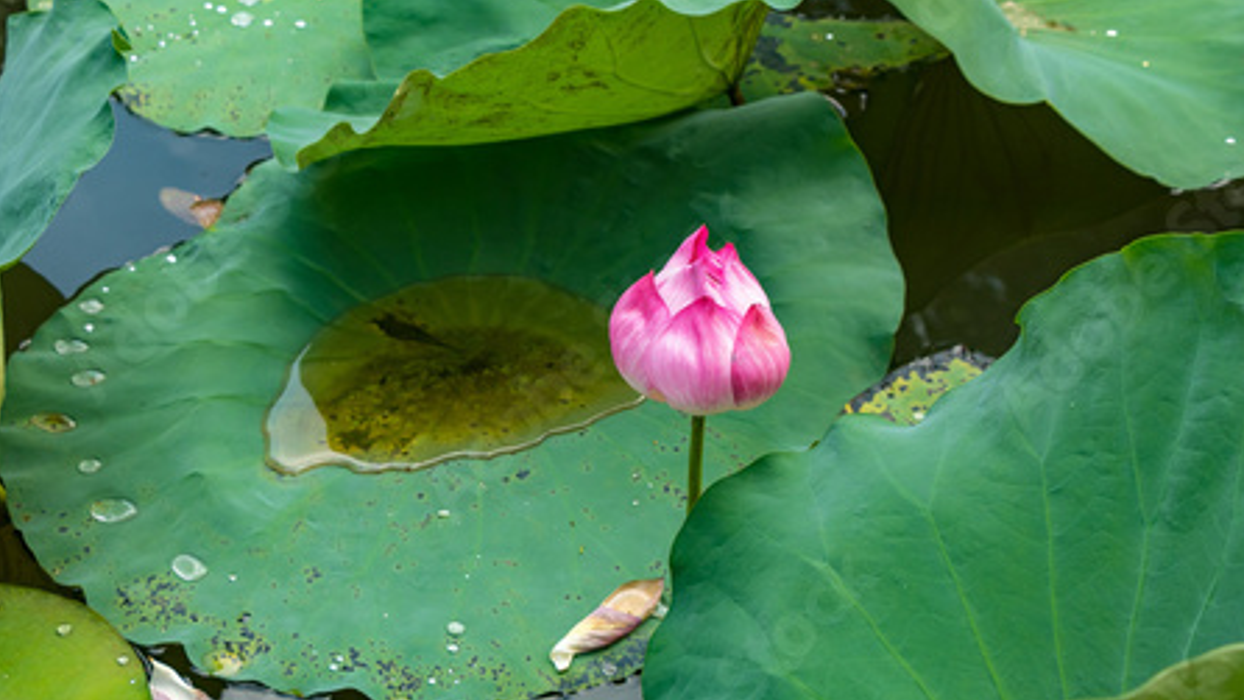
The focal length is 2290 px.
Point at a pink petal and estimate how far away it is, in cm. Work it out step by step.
Location: (637, 330)
Opposite edges: (631, 386), (648, 271)
Apparent size = √((648 − 631)² + (386 − 271)²) = 116 px
Physical size ≈ 5.5 cm
Depth = focal length × physical size ÷ apparent size = 2290 × 5.5 ÷ 116 = 108.6 cm
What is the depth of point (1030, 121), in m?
1.528
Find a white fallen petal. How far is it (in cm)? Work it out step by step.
Location: (609, 620)
Opposite edges: (553, 662), (665, 581)
Apparent size = √((665 − 553)² + (662 − 581)²) = 138 px
Physical size ≈ 7.1 cm
Depth = focal length × physical size ÷ apparent size = 2290 × 7.1 ÷ 138 = 117.8 cm
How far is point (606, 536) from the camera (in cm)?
121.1
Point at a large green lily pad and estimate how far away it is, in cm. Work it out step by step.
Location: (461, 514)
Opposite edges: (34, 548), (880, 230)
Apparent size = √((880 − 34)² + (548 − 230)²) = 904 px
Physical size ≈ 49.4 cm
Depth = focal length × physical size ÷ apparent size = 2290 × 49.4 ÷ 904 = 125.1 cm
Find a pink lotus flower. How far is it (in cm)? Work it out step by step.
Location: (701, 333)
Opposite edges: (634, 285), (776, 389)
Apparent size = √((776 − 634)² + (389 − 285)²) = 176 px
Physical size ≈ 8.3 cm
Depth = focal length × physical size ÷ apparent size = 2290 × 8.3 ÷ 176 = 108.0 cm
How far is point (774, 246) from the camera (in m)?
1.308
